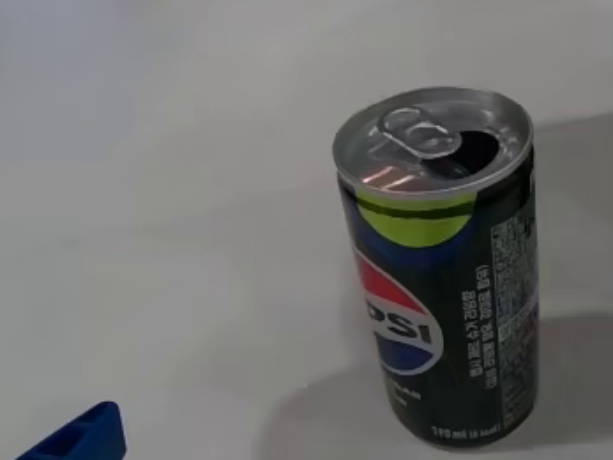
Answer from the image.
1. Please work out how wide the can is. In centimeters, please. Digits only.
5.0
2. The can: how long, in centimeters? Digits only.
11.4
